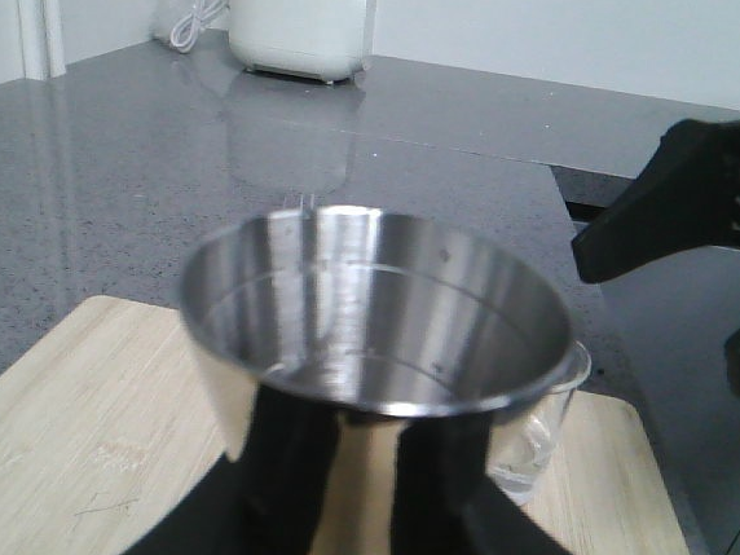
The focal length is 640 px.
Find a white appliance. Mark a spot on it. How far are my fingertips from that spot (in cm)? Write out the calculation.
Where the fingertips would meet: at (343, 463), depth ≈ 11.6 cm
White appliance: at (307, 36), depth ≈ 90.4 cm
Forward = object depth - fingertip depth = 90.4 - 11.6 = 78.8 cm
Right of the fingertips ≈ -5.5 cm
Down from the fingertips ≈ -37.9 cm
Total distance = √(forward² + right² + down²) = √(78.8² + (-5.5)² + (-37.9)²) = 87.6 cm
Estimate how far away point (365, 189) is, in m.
0.582
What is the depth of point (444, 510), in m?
0.077
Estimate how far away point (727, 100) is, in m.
1.199
